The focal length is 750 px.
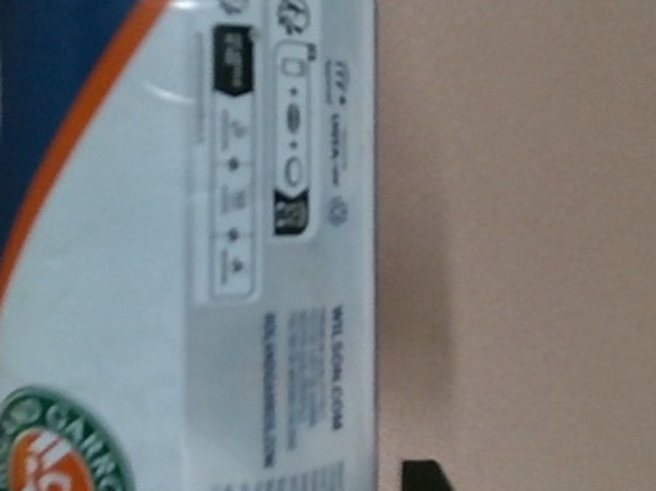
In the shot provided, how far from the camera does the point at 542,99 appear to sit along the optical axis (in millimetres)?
193

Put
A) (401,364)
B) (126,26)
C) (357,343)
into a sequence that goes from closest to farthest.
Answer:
(126,26)
(357,343)
(401,364)

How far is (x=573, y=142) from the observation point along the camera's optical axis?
194 millimetres

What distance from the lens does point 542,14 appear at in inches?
7.58

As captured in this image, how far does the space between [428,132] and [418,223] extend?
0.075 ft

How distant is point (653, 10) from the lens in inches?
7.73

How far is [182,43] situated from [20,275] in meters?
0.044

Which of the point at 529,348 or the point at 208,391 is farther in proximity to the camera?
the point at 529,348

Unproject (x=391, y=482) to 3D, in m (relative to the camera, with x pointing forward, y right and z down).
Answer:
(0.191, 0.015, 0.059)

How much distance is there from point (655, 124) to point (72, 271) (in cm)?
15.2

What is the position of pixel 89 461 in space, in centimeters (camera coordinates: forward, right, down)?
(11.0, -3.6, 3.3)

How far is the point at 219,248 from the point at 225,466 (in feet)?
0.108

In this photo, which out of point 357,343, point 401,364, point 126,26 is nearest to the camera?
point 126,26

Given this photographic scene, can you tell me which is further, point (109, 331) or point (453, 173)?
point (453, 173)

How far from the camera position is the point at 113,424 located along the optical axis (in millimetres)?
110

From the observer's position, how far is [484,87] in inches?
7.53

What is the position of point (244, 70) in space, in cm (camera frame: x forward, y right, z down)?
(11.2, -1.3, -2.7)

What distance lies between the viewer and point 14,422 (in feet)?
0.375

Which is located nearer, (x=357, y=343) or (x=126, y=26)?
(x=126, y=26)

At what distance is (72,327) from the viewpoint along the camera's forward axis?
11.0 cm

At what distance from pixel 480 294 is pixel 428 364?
0.071 ft

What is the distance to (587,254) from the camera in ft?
0.641

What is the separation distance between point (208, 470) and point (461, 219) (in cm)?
10.2
